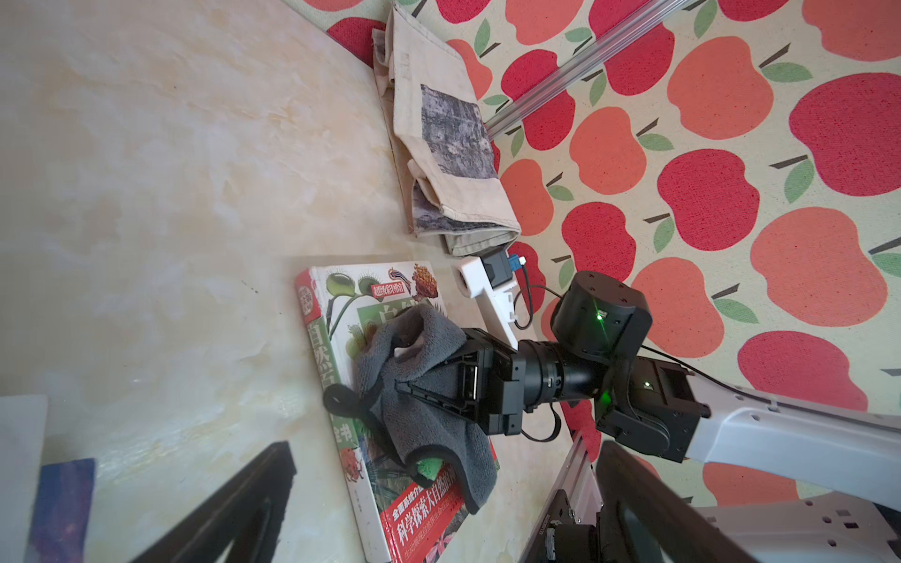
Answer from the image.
How far left or right should I steer the arm to line up with the cloth located at (421, 427) (centimeters)? Roughly 1.8 cm to the left for the cloth located at (421, 427).
How far should you strafe to line up with the book located at (418, 517) (centimeters)? It's 2.2 cm to the left.
Which vertical way does the arm shift, in its camera's picture, to aim straight at the book located at (418, 517)? Head down to aim at the book located at (418, 517).
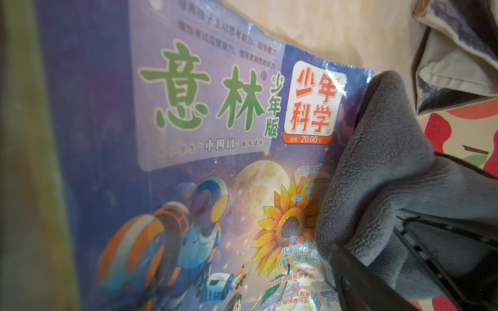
How far left or right should I steer the arm to line up with the grey cloth located at (377, 175) (centimeters)? Roughly 8.9 cm to the right for the grey cloth located at (377, 175).
Which vertical way does the arm shift, in its camera's picture, to aim straight at the grey cloth located at (377, 175)? Head up to aim at the grey cloth located at (377, 175).
